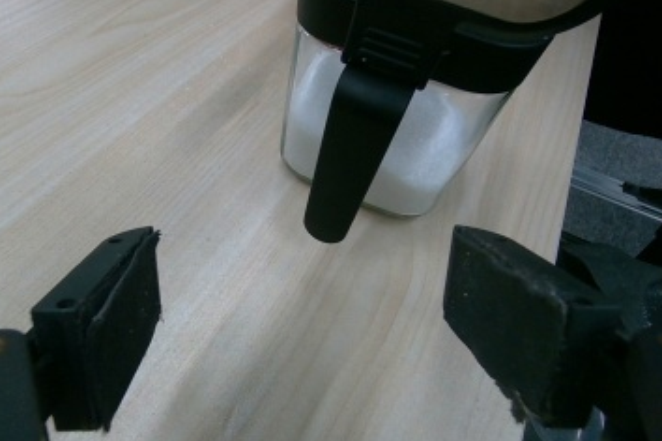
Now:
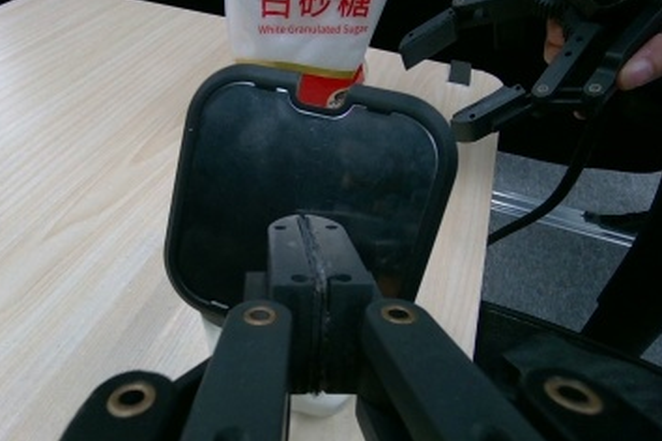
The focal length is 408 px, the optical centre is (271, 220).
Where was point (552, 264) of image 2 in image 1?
[580, 229]
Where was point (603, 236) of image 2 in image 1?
[638, 208]
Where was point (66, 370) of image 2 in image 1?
[117, 145]
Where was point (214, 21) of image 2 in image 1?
out of view
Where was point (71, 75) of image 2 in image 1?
out of view
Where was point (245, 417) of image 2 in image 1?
on the gripper
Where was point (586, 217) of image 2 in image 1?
[624, 188]
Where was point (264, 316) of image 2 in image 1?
on the gripper
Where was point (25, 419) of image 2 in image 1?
[72, 180]
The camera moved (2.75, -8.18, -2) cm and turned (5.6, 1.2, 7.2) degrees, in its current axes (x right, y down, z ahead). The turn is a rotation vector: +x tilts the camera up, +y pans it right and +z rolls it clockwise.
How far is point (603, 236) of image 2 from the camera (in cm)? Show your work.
Match in image 1: (638, 208)
Lens distortion: small
Corrected for the turn = (638, 208) rotated by (-5.6, -1.2, -7.2) degrees = (620, 203)
Shift in y = 203 - 236 = -33 px
Pixels from centre = 203 - 220 = -17 px
Depth = (focal length · move down - pixels from centre · move ahead) / shift = (408 · (-8.18) - (-17) · (-2)) / (-33) = (-3337.44 - 34) / (-33) = -3371.44 / (-33) = 102.2 cm
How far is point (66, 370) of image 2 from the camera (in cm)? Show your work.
Match in image 1: (117, 145)
Lens distortion: small
Corrected for the turn = (117, 145) rotated by (-5.6, -1.2, -7.2) degrees = (103, 205)
Shift in y = 205 - 370 = -165 px
Pixels from centre = 205 - 220 = -15 px
Depth = (focal length · move down - pixels from centre · move ahead) / shift = (408 · (-8.18) - (-15) · (-2)) / (-165) = (-3337.44 - 30) / (-165) = -3367.44 / (-165) = 20.4 cm
